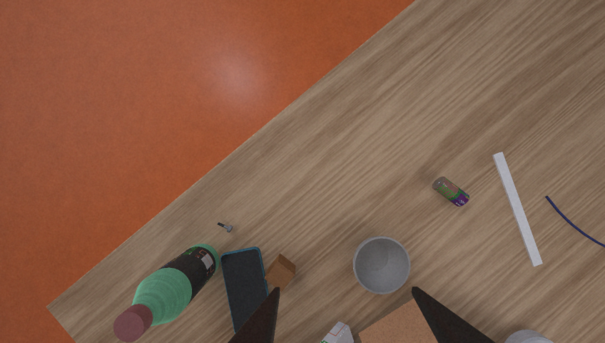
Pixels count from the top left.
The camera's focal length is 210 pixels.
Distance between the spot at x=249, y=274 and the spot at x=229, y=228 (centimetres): 8.4
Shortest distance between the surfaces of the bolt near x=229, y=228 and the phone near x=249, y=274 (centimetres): 3.2
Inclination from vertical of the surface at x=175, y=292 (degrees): 29
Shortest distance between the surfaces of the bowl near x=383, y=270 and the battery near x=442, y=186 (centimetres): 10.9
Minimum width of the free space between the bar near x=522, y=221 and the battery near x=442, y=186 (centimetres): 7.5
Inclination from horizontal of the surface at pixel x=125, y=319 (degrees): 0
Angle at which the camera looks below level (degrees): 89
